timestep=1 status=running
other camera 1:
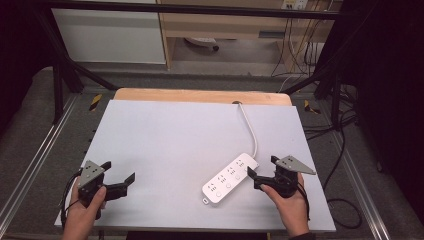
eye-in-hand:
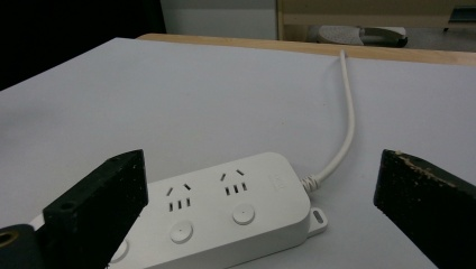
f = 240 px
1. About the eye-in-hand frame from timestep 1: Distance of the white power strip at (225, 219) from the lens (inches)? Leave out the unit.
6.3
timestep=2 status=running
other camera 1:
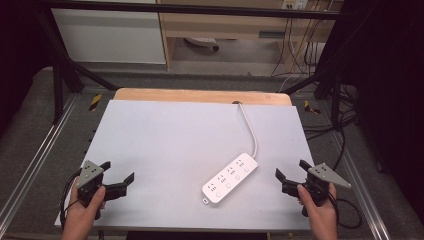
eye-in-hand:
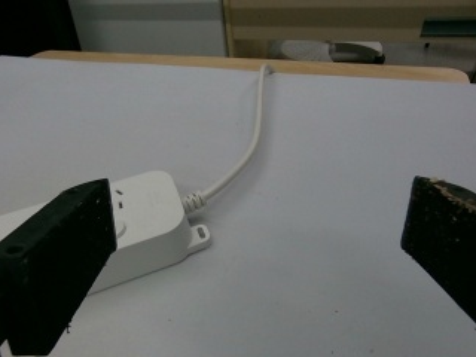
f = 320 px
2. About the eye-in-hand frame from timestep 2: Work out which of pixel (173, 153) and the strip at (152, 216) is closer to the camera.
strip at (152, 216)
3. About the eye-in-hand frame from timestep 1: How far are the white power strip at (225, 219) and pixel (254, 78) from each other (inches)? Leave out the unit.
10.1
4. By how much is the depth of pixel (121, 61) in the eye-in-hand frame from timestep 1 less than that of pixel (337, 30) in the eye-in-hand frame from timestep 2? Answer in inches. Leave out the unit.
32.6
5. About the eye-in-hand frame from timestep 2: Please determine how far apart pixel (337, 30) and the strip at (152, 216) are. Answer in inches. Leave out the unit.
53.7
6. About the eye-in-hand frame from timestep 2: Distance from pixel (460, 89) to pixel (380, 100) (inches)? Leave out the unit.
3.6
